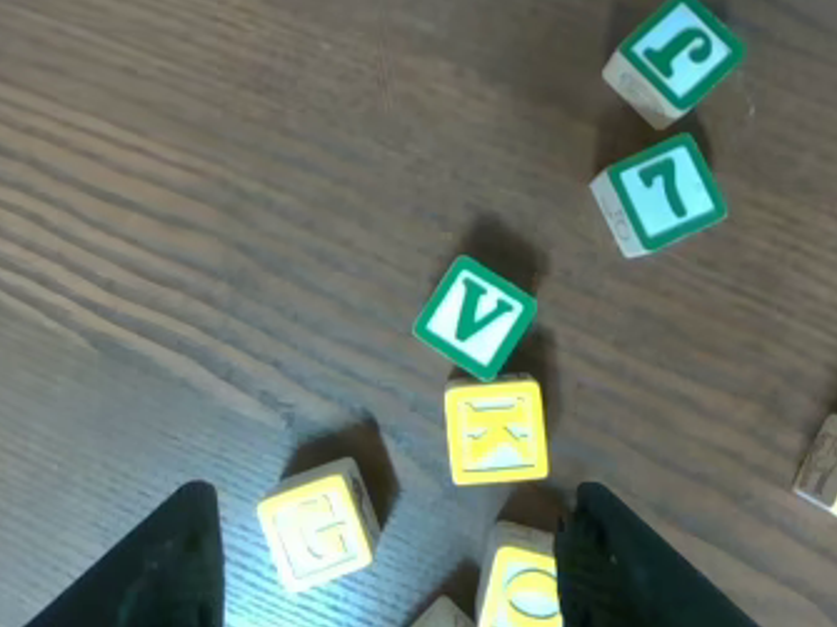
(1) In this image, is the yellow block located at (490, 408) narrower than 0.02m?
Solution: No
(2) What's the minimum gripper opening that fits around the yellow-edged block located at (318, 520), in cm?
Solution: I'd estimate 3.5cm.
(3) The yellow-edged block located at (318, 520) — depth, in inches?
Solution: Roughly 10.1in from the viewpoint.
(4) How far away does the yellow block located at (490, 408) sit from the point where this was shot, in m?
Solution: Its depth is about 0.255m.
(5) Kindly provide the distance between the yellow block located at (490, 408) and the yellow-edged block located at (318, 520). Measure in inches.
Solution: Around 2.6in.
